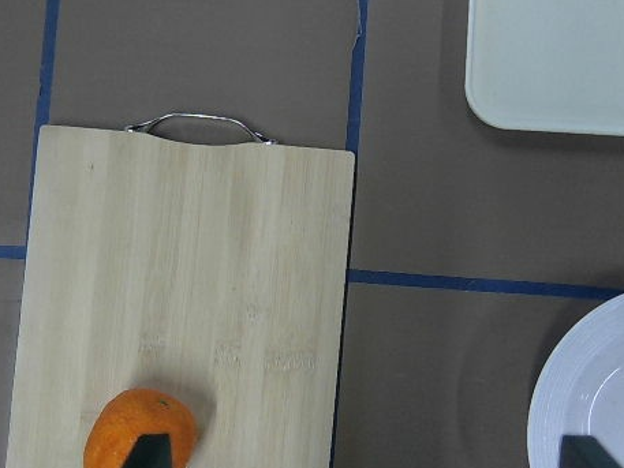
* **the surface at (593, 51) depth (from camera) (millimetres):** 502
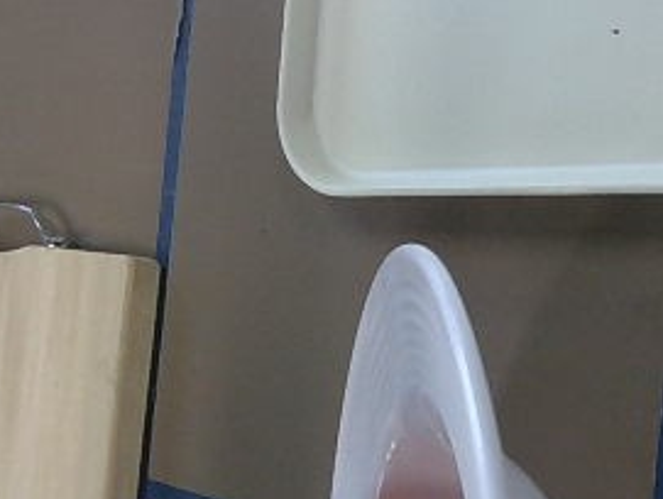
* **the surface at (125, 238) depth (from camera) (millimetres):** 496
